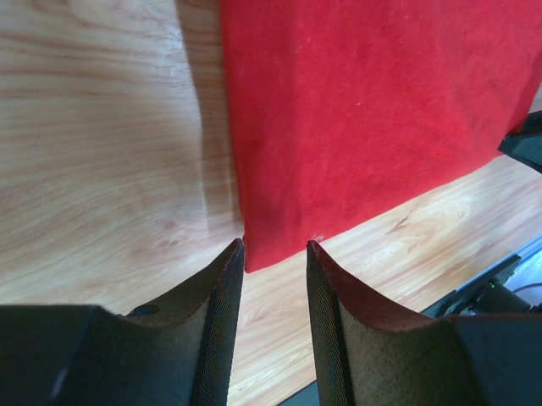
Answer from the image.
Give me the depth of the spot at (116, 121). (Unit: cm) Round it. Just the number.
Answer:
12
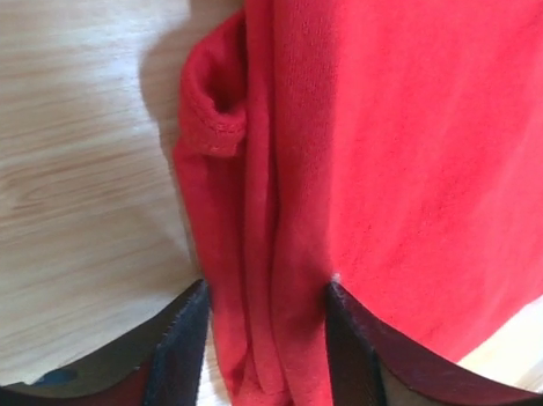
Give me the depth of the spot at (310, 119). (Unit: cm) Round it. Just the number.
Answer:
12
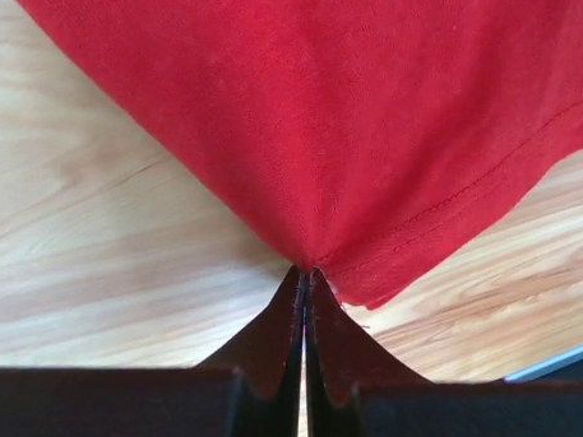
Give me the depth of the spot at (216, 287). (Unit: cm) Round it. Just the number.
Answer:
14
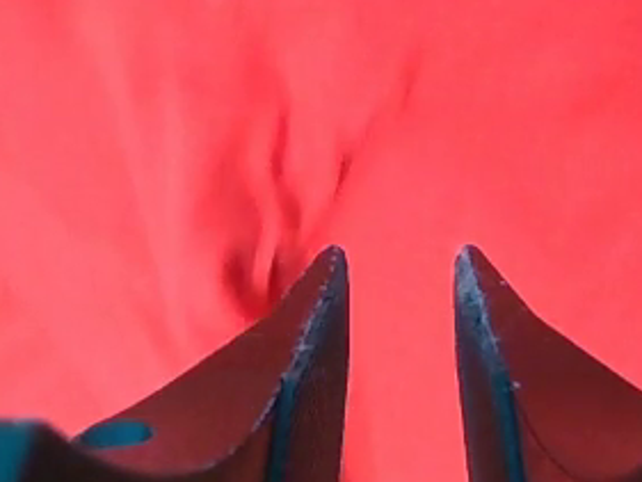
Give me the depth of the spot at (266, 439). (Unit: cm) Round it. Just the number.
Answer:
8
